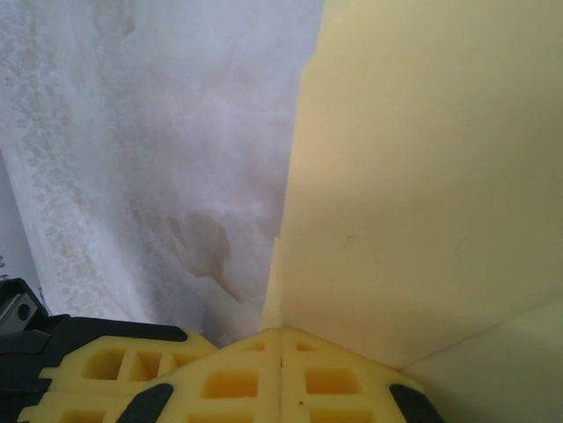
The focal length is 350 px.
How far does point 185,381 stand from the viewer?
6.5 cm

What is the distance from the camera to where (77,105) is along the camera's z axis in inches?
6.81

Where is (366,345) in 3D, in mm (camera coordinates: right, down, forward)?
(18, 28, 73)

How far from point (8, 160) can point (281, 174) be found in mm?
489

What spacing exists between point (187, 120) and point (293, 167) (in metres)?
0.044

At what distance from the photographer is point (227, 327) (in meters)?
0.116

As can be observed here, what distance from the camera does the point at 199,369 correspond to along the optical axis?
6.9 cm

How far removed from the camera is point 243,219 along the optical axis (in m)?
0.094

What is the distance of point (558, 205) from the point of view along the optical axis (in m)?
0.044

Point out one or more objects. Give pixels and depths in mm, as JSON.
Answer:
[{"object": "paper", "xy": [422, 176], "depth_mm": 56}]

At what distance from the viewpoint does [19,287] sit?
0.125 meters

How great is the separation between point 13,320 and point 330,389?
0.368 ft

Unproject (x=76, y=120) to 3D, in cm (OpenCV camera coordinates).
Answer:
(-10.9, -5.0, 18.2)

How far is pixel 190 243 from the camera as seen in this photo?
0.121 metres

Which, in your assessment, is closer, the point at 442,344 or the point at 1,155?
the point at 442,344

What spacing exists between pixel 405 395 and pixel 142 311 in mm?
156

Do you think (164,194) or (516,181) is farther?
(164,194)

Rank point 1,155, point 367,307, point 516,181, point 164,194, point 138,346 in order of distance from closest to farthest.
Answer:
point 516,181
point 367,307
point 138,346
point 164,194
point 1,155
